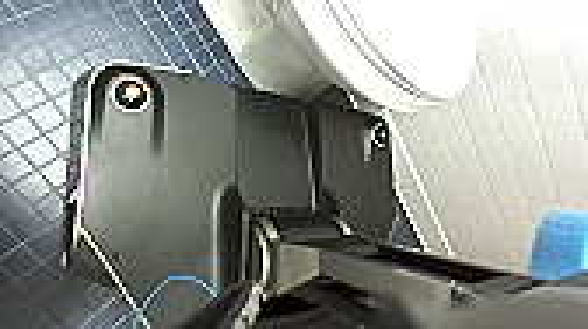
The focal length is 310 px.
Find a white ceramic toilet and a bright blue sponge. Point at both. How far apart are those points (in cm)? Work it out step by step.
White ceramic toilet: at (390, 47), depth ≈ 49.5 cm
Bright blue sponge: at (561, 250), depth ≈ 38.6 cm
Offset across the image ≈ 34.5 cm
Depth offset = 49.5 - 38.6 = 10.9 cm
Straight-line distance = √(offset across the image² + depth offset²) = √(34.5² + 10.9²) = 36.2 cm
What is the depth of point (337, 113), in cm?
69.2
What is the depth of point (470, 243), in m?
1.130
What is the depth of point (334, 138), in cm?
67.9
